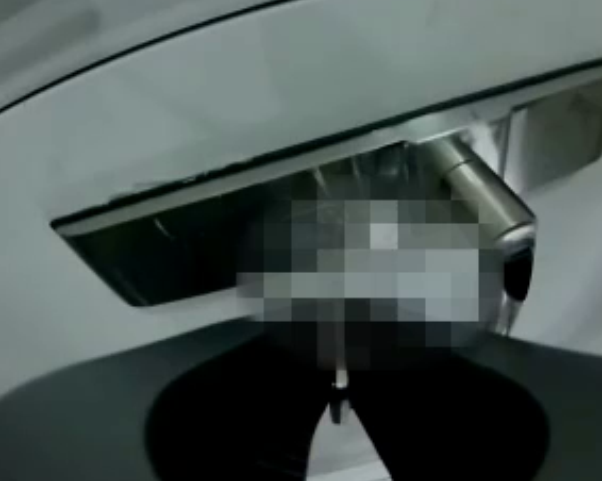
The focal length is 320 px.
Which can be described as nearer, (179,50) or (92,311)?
(179,50)

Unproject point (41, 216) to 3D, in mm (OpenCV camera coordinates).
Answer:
(-129, -5, 140)

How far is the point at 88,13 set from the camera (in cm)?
7.9

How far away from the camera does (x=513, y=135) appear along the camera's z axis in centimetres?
12.9

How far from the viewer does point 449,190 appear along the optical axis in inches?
5.37

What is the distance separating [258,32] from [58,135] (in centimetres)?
9.2

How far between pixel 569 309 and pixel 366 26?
478 millimetres

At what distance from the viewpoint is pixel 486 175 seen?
127mm

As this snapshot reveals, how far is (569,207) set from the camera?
0.201m

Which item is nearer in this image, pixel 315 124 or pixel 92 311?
pixel 315 124

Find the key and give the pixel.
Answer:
[341,373]

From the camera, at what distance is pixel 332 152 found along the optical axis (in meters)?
0.126

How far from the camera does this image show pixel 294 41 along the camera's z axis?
0.097 meters

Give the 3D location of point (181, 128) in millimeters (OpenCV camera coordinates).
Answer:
(-47, -42, 117)

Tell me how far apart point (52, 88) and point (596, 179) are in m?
0.331

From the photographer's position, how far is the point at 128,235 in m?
0.141

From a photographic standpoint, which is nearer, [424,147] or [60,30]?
[60,30]

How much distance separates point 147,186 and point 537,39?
18.9cm

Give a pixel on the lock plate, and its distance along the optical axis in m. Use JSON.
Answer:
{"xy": [177, 228], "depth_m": 0.141}
